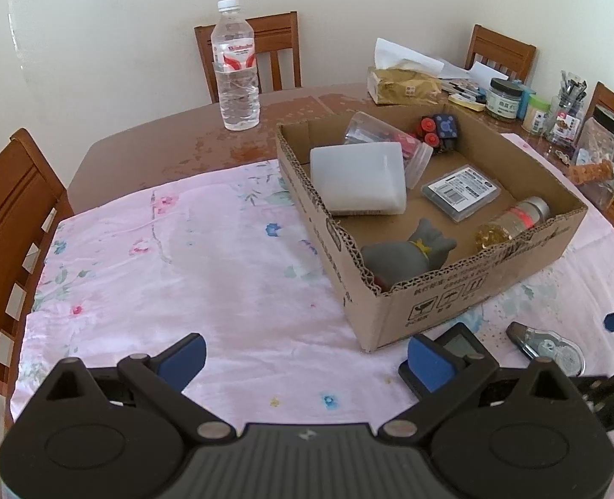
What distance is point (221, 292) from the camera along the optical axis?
0.857 ft

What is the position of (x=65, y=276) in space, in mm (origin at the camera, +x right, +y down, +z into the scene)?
(-275, 27, 282)

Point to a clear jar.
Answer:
(385,135)

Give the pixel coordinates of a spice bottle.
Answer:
(515, 223)

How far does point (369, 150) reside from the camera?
0.27 m

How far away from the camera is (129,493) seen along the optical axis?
3.5 centimetres

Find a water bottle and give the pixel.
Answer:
[236, 68]

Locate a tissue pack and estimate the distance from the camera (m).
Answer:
(404, 83), 0.509 m

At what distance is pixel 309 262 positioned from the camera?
0.930 ft

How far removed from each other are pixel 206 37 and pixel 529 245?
1183mm

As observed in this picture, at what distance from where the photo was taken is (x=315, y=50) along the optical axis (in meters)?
1.13

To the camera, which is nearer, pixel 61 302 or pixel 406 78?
pixel 61 302

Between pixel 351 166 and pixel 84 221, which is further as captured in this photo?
pixel 84 221

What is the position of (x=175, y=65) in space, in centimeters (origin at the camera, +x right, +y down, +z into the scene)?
(-50.6, -72.0, 100.1)

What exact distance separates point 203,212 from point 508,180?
0.36 meters

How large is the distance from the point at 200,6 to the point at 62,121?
28.66 inches

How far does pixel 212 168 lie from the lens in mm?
409

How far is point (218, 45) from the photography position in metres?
0.38

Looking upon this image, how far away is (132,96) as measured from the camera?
3.345 feet

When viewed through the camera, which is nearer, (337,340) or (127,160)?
(337,340)

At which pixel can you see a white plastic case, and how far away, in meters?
(360, 182), 0.266 meters

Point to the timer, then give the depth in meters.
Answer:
[459, 346], 0.211 meters

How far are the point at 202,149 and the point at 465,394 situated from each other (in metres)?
0.47
